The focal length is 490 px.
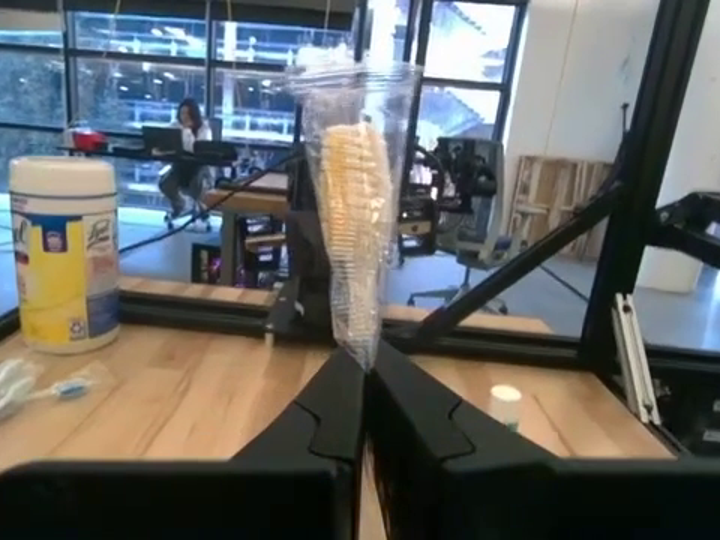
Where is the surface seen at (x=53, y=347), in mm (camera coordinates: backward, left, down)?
(-491, 329, 83)

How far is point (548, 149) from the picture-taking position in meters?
4.531

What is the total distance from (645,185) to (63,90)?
5.125m

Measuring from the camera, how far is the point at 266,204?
1.834 metres

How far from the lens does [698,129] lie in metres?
3.753

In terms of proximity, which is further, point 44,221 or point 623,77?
point 623,77

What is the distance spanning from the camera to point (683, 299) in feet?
13.656

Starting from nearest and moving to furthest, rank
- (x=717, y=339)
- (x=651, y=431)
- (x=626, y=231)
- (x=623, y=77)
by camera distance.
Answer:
(x=651, y=431) → (x=626, y=231) → (x=717, y=339) → (x=623, y=77)

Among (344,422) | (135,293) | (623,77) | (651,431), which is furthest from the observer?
(623,77)

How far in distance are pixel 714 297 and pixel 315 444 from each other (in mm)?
5182

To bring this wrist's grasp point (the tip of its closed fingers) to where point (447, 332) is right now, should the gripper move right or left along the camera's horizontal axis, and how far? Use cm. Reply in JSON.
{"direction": "right", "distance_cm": 11.1}

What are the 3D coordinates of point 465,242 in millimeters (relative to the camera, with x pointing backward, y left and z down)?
(-2866, -602, -160)

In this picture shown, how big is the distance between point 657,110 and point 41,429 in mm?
693

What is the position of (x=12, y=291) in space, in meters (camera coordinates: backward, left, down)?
(-2.766, 2.111, 0.132)

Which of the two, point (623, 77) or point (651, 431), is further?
point (623, 77)

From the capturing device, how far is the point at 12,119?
14.368 feet

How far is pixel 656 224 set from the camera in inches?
30.50

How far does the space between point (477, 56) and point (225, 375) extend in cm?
459.8

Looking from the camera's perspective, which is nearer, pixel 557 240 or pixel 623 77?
pixel 557 240

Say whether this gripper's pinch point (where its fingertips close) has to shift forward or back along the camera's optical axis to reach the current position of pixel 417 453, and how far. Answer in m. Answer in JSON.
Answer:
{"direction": "back", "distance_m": 0.042}

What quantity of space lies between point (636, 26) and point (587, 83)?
0.550 m

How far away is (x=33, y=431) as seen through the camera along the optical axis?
388 mm

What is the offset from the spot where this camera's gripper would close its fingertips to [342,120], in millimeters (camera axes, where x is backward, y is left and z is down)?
(0, 5, -54)

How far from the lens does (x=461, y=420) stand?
69 millimetres

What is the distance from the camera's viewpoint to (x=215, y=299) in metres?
0.682

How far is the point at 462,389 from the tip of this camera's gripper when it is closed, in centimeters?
47.6

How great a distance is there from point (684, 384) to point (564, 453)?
0.286 meters
